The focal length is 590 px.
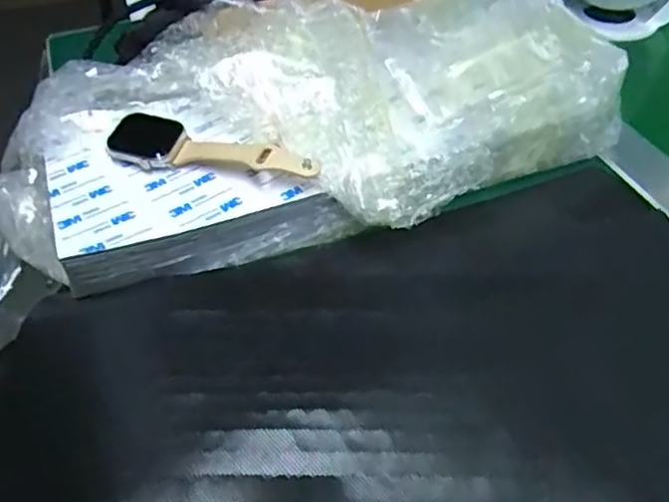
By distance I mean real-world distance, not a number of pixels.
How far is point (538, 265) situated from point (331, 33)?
0.624 ft

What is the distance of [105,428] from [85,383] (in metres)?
0.027

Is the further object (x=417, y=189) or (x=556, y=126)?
(x=556, y=126)

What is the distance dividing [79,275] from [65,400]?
7.3cm

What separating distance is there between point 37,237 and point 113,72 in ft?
0.371

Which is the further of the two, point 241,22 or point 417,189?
point 241,22

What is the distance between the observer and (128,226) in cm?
32.1

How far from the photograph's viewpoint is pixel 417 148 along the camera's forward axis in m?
0.353

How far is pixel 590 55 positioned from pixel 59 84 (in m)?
0.326

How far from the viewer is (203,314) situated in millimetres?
346

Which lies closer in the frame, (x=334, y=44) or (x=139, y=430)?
(x=139, y=430)

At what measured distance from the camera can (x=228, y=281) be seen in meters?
0.345

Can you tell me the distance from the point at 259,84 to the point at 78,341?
183 mm

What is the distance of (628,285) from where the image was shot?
1.106ft

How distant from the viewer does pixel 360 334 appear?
0.362 m

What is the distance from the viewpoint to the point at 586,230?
361 millimetres

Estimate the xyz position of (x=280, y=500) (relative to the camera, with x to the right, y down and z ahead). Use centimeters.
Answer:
(-2.3, 10.7, 25.5)

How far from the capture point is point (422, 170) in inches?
13.11

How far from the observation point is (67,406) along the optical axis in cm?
33.0

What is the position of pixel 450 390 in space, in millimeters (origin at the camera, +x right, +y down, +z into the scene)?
(66, 80, 340)

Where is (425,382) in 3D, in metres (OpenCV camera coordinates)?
(0.053, 0.077, 0.346)
